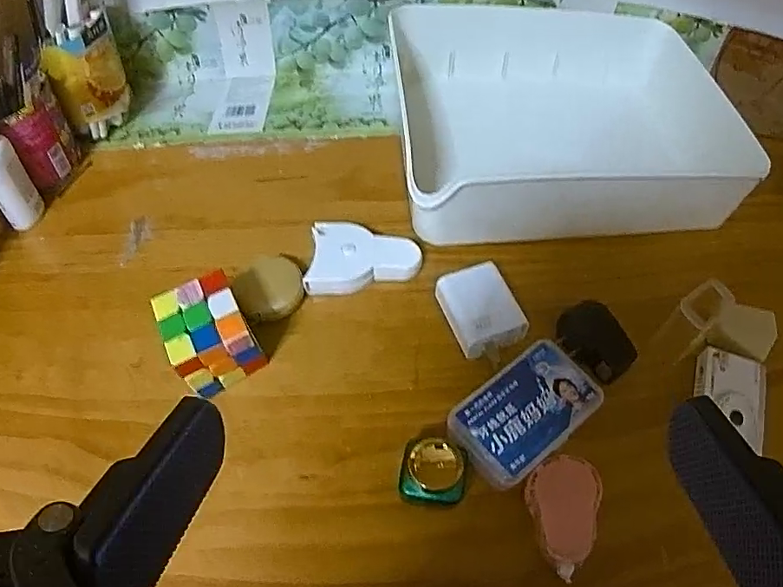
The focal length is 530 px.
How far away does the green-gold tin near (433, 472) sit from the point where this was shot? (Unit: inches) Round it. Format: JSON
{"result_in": 11}

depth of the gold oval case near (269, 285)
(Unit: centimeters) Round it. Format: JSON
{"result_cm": 36}

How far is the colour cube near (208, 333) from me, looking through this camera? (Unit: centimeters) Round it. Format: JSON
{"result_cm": 30}

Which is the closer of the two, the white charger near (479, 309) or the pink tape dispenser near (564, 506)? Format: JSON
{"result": "pink tape dispenser"}

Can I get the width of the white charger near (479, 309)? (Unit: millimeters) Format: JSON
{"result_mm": 51}

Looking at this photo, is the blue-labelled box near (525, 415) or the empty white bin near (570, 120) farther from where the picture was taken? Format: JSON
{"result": "empty white bin"}

